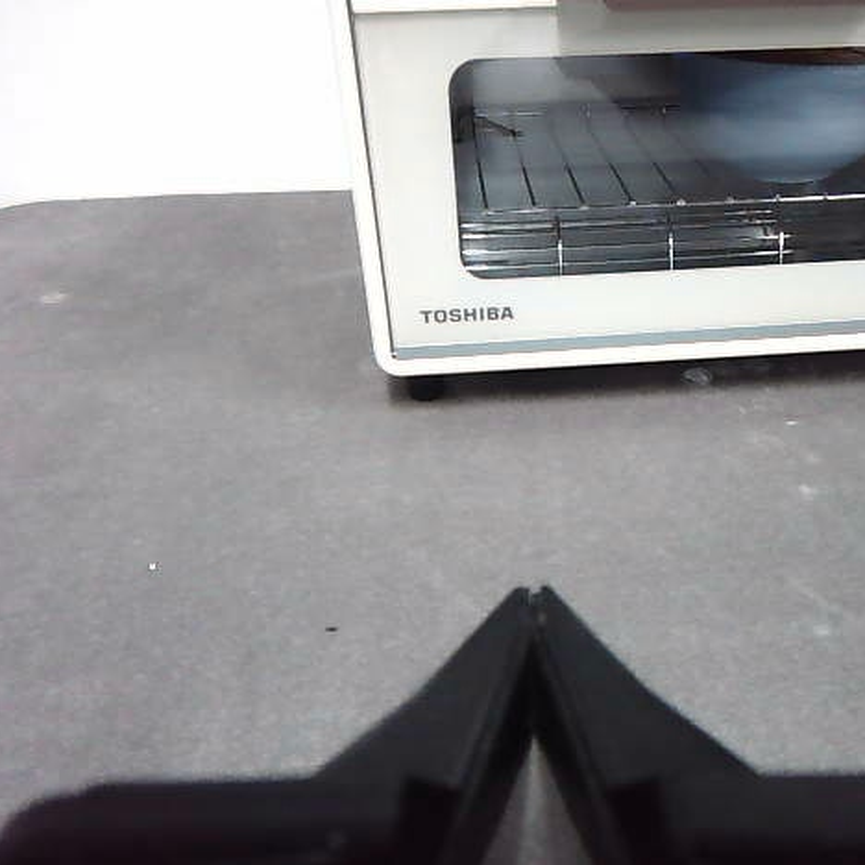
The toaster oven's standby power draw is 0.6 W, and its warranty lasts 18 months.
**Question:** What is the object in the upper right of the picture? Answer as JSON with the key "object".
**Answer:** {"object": "toaster oven"}

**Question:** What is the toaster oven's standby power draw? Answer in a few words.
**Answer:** 0.6 W

**Question:** Camera-to-oven near (668, 333) range, in inches?
**Answer:** About 15.0 in.

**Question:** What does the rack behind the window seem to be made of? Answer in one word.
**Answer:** metal

**Question:** Is the robot's tool lined up with the oven near (668, 333), allowing 1 in of error?
**Answer:** No.

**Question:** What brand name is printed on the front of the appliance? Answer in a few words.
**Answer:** TOSHIBA

